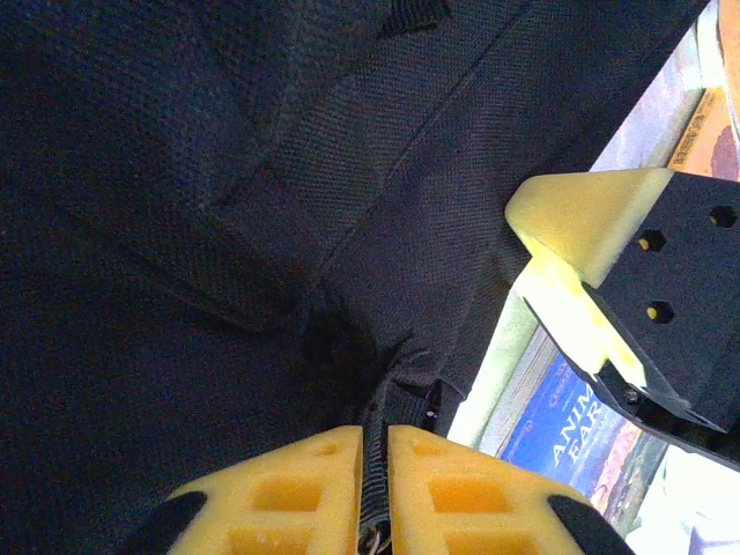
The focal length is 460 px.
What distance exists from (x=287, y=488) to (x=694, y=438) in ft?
0.37

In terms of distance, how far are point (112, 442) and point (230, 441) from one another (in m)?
0.02

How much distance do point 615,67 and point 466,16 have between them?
6.9 cm

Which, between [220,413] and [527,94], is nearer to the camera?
[220,413]

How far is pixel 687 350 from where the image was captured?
0.10 meters

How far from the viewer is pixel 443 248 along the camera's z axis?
12.2cm

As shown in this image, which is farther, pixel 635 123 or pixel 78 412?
pixel 635 123

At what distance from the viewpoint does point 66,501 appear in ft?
0.28

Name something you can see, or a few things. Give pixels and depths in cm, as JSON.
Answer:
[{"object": "bag", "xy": [231, 208], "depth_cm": 8.7}]

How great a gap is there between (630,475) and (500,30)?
0.32m

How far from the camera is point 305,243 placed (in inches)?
4.03

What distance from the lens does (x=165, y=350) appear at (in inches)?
3.68

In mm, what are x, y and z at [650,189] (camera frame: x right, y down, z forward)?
(68, -21, 109)

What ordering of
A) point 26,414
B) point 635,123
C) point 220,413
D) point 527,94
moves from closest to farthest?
point 26,414 < point 220,413 < point 527,94 < point 635,123

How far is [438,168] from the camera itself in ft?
0.38

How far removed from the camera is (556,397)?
227 millimetres

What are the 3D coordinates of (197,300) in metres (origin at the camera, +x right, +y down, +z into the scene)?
(-0.036, 0.005, 0.093)

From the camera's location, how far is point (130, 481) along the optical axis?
0.297 ft
